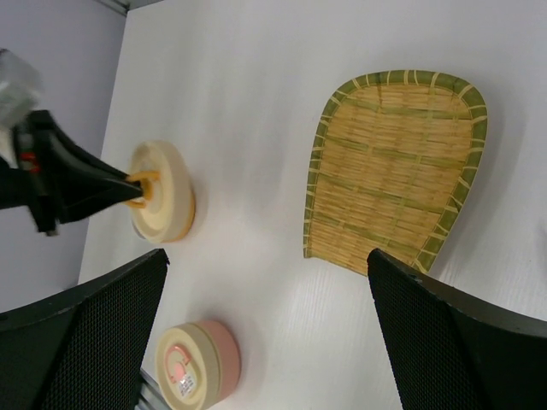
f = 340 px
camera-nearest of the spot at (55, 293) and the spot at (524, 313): the spot at (524, 313)
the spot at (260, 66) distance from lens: 491 millimetres
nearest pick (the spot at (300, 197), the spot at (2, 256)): the spot at (300, 197)
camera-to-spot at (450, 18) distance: 334 millimetres
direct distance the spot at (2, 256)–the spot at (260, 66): 720 millimetres
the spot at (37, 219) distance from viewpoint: 297 millimetres
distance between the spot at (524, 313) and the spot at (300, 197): 254 millimetres
